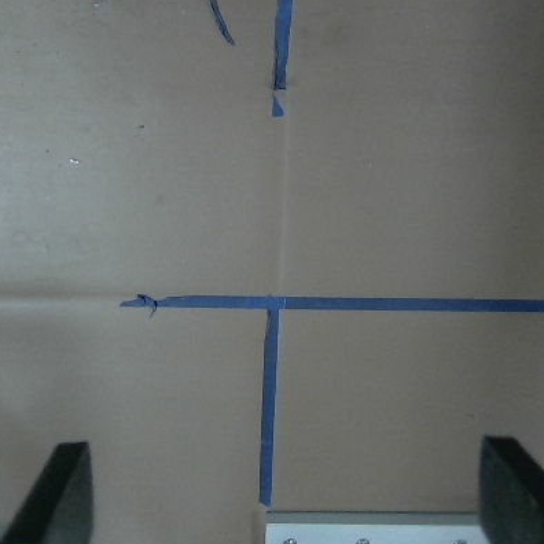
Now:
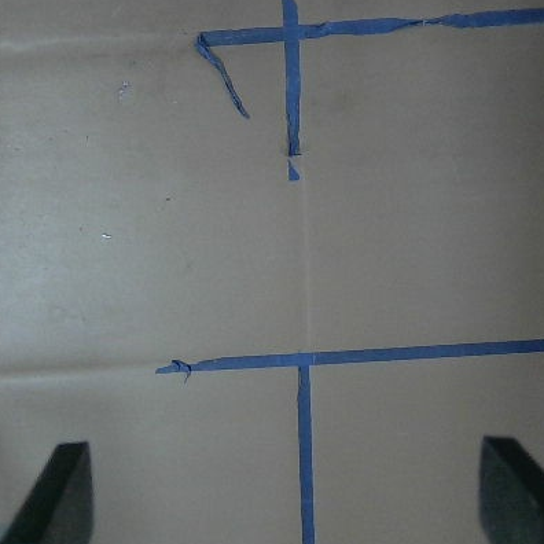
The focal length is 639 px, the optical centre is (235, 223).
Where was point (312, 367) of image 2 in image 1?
[282, 311]
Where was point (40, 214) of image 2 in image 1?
[5, 133]
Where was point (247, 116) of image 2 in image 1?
[232, 42]
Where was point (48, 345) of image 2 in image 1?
[10, 271]
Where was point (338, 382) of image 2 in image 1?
[307, 329]
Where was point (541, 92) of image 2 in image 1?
out of view
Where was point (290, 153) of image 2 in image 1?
[275, 86]
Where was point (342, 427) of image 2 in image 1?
[307, 374]
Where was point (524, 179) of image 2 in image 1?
[520, 133]
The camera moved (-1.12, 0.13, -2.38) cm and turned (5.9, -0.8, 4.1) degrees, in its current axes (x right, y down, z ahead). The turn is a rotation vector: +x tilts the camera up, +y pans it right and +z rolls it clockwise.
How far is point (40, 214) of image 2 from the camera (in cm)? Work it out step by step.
In image 1: (5, 133)
Lens distortion: small
With the camera's turn undone = (5, 133) rotated by (-5.9, 0.8, -4.1) degrees = (13, 216)
Disparity in x = 13 - 40 = -27 px
Pixels from centre = 13 - 235 = -222 px
Depth = (focal length · move right - pixels from centre · move ahead) / disparity = (639 · (-1.12) - (-222) · (-2.38)) / (-27) = (-715.68 - 528.36) / (-27) = -1244.04 / (-27) = 46.1 cm
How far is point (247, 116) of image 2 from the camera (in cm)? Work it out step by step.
In image 1: (232, 42)
Lens distortion: small
With the camera's turn undone = (232, 42) rotated by (-5.9, 0.8, -4.1) degrees = (231, 112)
Disparity in x = 231 - 247 = -16 px
Pixels from centre = 231 - 235 = -4 px
Depth = (focal length · move right - pixels from centre · move ahead) / disparity = (639 · (-1.12) - (-4) · (-2.38)) / (-16) = (-715.68 - 9.52) / (-16) = -725.2 / (-16) = 45.3 cm
